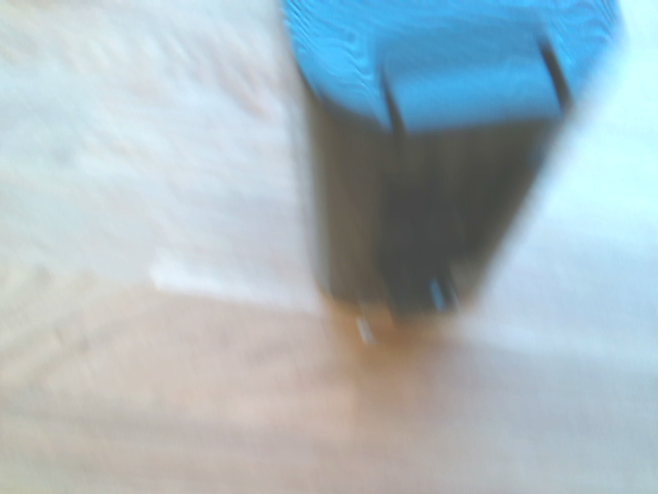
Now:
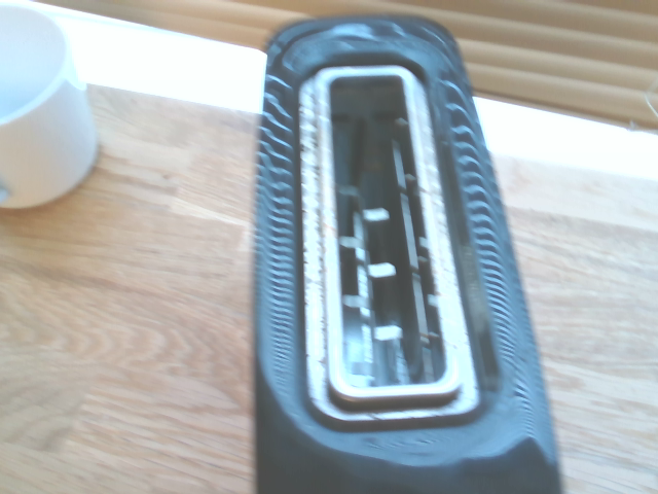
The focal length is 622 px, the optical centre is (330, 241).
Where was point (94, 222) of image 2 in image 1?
out of view
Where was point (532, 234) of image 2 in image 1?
out of view
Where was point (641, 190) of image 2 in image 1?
out of view
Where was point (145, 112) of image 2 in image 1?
out of view
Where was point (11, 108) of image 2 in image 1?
out of view
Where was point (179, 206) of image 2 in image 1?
out of view
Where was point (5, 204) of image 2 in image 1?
out of view
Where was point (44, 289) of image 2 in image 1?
out of view
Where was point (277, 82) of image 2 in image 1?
out of view
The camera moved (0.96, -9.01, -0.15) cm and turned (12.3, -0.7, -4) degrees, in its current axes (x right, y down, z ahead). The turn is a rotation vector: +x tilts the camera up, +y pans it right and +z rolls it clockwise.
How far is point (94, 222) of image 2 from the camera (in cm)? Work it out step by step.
In image 1: out of view, so can't triangulate
Estimated depth ~ 35.6 cm
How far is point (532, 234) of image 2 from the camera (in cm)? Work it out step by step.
In image 1: out of view, so can't triangulate
Estimated depth ~ 35.7 cm
